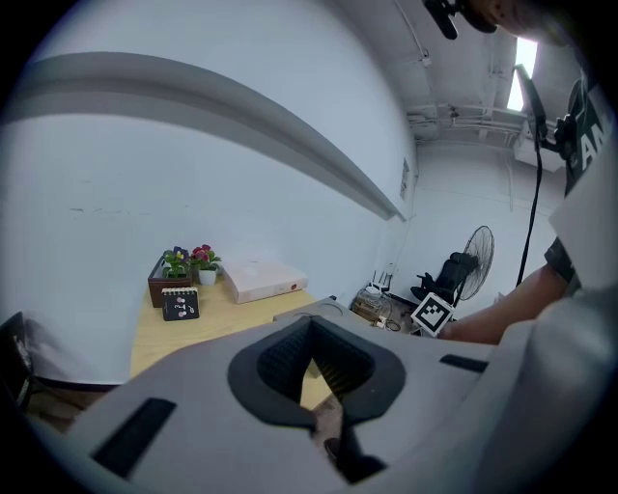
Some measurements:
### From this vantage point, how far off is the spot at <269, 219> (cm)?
71.9 cm

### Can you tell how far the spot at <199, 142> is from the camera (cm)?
40.7 cm

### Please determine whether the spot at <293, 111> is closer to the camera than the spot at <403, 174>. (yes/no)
yes

